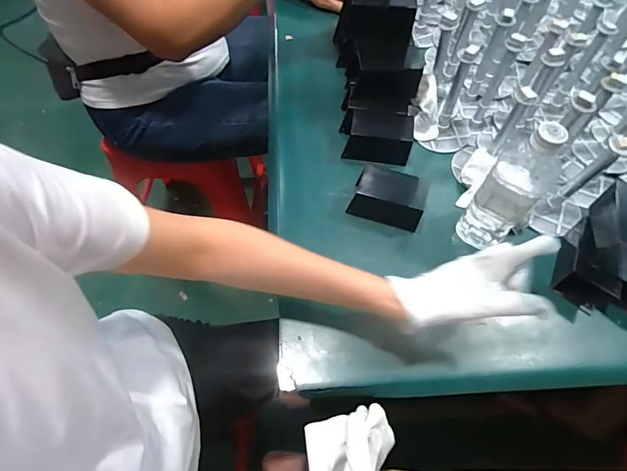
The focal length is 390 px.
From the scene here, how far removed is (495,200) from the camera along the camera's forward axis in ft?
1.509

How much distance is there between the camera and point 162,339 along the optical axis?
1.830 ft

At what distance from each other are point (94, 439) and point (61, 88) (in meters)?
0.788

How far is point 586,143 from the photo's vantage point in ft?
2.112

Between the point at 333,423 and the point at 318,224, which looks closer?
the point at 333,423

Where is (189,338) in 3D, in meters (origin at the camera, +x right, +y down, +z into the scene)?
(-0.189, 0.157, 0.591)

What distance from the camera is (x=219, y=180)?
1076mm

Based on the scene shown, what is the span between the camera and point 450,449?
0.766 m

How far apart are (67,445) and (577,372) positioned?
0.538 meters

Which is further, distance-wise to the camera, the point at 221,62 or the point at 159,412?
the point at 221,62

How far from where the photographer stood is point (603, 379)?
47.3 centimetres

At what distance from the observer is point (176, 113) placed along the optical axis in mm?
802

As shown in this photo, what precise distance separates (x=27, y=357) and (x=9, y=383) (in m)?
0.018

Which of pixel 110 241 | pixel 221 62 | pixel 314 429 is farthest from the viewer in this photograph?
pixel 221 62

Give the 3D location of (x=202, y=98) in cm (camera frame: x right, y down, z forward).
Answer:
(-23.3, -28.8, 81.6)

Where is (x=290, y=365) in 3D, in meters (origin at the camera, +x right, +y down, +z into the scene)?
(-0.028, 0.157, 0.472)

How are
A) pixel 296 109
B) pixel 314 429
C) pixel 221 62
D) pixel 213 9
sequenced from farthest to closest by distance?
pixel 221 62, pixel 296 109, pixel 213 9, pixel 314 429

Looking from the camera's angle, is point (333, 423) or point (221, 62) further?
point (221, 62)

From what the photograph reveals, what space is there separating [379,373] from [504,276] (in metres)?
0.180

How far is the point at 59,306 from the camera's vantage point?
0.280 metres

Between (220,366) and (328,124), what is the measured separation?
42.9 centimetres

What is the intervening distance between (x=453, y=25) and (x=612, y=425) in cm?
77.6

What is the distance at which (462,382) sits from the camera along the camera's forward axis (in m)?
0.471
